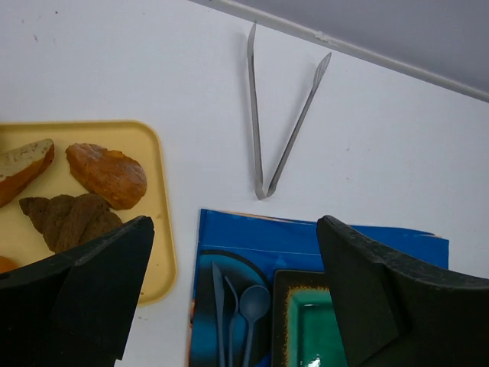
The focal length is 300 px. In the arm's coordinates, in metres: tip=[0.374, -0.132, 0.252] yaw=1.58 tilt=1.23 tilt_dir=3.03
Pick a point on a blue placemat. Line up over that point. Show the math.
Blue placemat: pixel (252, 237)
Spot straight below the gripper: (177, 258)
Gap right in the image ≈ 0.094 m
Gap up in the image ≈ 0.030 m
Image right, in the arm's axes = (cos(yaw), sin(yaw)) = (cos(1.58), sin(1.58)) = (-0.009, 1.000)
Image up, in the arm's axes = (-sin(yaw), cos(yaw)) = (-1.000, -0.009)
Move = gap right × image right + gap up × image up = 0.094 × (-0.009, 1.000) + 0.030 × (-1.000, -0.009) = (-0.031, 0.094) m
Goal = tip + move = (0.374, -0.132) + (-0.031, 0.094) = (0.343, -0.038) m
Length of the move = √((-0.031)² + 0.094²) = 0.099 m
Lined up already (within 0.02 m)? 0.099 ≥ 0.02, so no
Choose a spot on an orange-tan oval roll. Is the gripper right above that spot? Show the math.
Orange-tan oval roll: pixel (107, 174)
Spot straight below the gripper: (177, 258)
Gap right in the image ≈ -0.085 m
Gap up in the image ≈ 0.088 m
Image right, in the arm's axes = (cos(yaw), sin(yaw)) = (cos(1.58), sin(1.58)) = (-0.009, 1.000)
Image up, in the arm's axes = (-sin(yaw), cos(yaw)) = (-1.000, -0.009)
Move = gap right × image right + gap up × image up = -0.085 × (-0.009, 1.000) + 0.088 × (-1.000, -0.009) = (-0.087, -0.086) m
Goal = tip + move = (0.374, -0.132) + (-0.087, -0.086) = (0.287, -0.218) m
Length of the move = √((-0.087)² + (-0.086)²) = 0.122 m
Lined up (within 0.02 m)? 0.122 ≥ 0.02, so no
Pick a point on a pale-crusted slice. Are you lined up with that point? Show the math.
Pale-crusted slice: pixel (23, 168)
Spot straight below the gripper: (177, 258)
Gap right in the image ≈ -0.159 m
Gap up in the image ≈ 0.079 m
Image right, in the arm's axes = (cos(yaw), sin(yaw)) = (cos(1.58), sin(1.58)) = (-0.009, 1.000)
Image up, in the arm's axes = (-sin(yaw), cos(yaw)) = (-1.000, -0.009)
Move = gap right × image right + gap up × image up = -0.159 × (-0.009, 1.000) + 0.079 × (-1.000, -0.009) = (-0.078, -0.160) m
Goal = tip + move = (0.374, -0.132) + (-0.078, -0.160) = (0.296, -0.292) m
Length of the move = √((-0.078)² + (-0.160)²) = 0.178 m
Lined up (within 0.02 m)? 0.178 ≥ 0.02, so no
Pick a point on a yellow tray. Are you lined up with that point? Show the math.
Yellow tray: pixel (150, 149)
Spot straight below the gripper: (177, 258)
Gap right in the image ≈ -0.043 m
Gap up in the image ≈ 0.134 m
Image right, in the arm's axes = (cos(yaw), sin(yaw)) = (cos(1.58), sin(1.58)) = (-0.009, 1.000)
Image up, in the arm's axes = (-sin(yaw), cos(yaw)) = (-1.000, -0.009)
Move = gap right × image right + gap up × image up = -0.043 × (-0.009, 1.000) + 0.134 × (-1.000, -0.009) = (-0.134, -0.044) m
Goal = tip + move = (0.374, -0.132) + (-0.134, -0.044) = (0.240, -0.176) m
Length of the move = √((-0.134)² + (-0.044)²) = 0.141 m
Lined up (within 0.02 m)? 0.141 ≥ 0.02, so no
